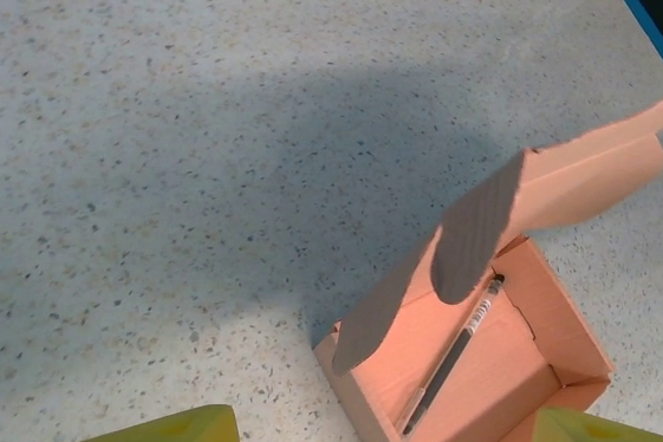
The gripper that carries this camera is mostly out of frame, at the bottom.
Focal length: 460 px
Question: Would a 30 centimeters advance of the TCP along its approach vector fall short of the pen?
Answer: nope

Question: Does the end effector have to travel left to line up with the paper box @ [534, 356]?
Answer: nope

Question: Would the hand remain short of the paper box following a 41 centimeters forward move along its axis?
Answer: nope

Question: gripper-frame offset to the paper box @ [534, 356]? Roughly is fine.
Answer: 10 centimeters to the right, 13 centimeters down, 19 centimeters forward

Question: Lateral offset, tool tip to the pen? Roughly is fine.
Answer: 2 centimeters to the right

